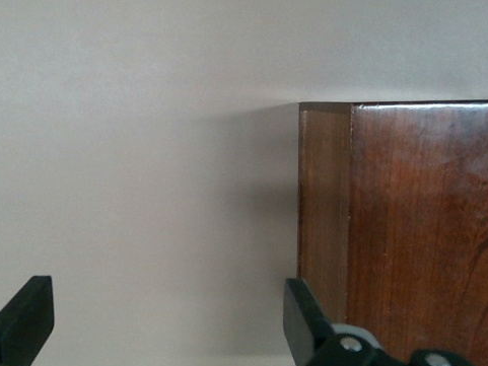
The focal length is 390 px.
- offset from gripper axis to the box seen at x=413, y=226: 23 cm to the right; 3 cm down
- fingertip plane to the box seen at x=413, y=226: 23 cm
